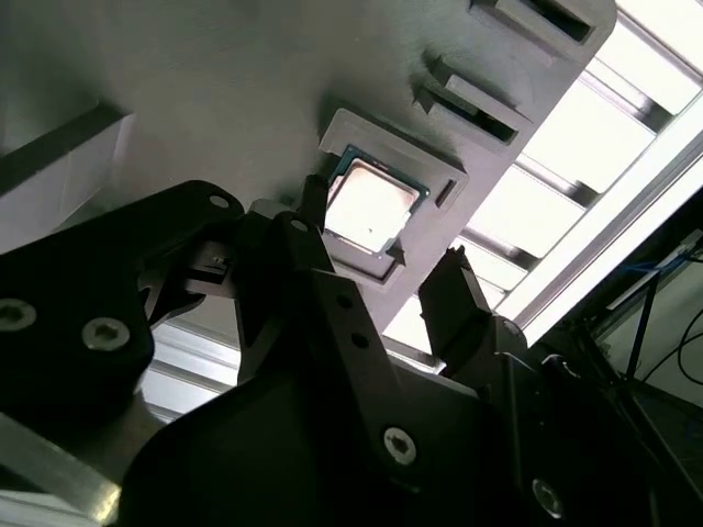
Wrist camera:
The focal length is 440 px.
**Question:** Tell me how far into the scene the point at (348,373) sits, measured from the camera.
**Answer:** 7cm

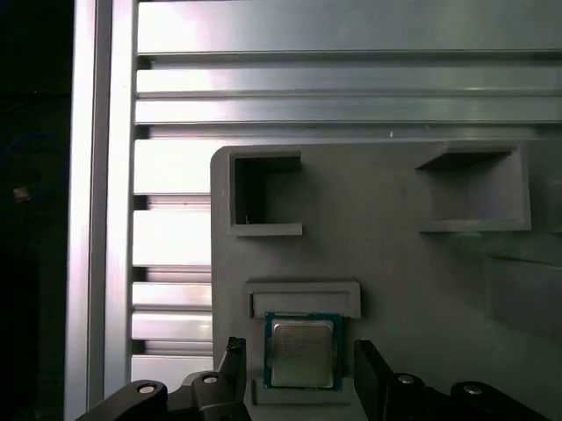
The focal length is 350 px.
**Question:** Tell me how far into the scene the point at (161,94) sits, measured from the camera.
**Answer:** 20cm

